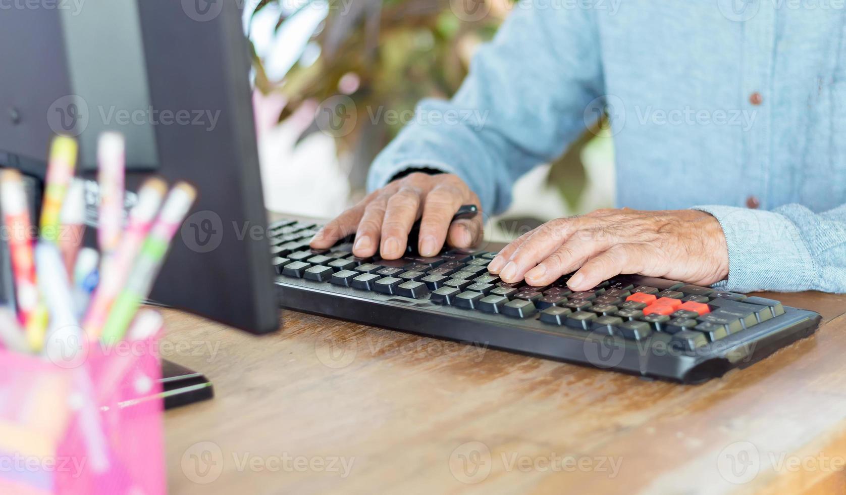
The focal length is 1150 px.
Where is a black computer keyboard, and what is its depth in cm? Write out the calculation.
Location: (536, 313)
Opposite edges: (274, 266), (807, 334)
Size in pixels = sqrt((807 - 274)^2 + (334 - 266)^2) = 537 px
Real size ≈ 39.0 cm
Depth = focal length * real size / size in pixels = 1150 * 39.0 / 537 = 83.5 cm
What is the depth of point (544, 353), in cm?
80.2
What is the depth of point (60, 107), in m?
0.759
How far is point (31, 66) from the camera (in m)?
0.776
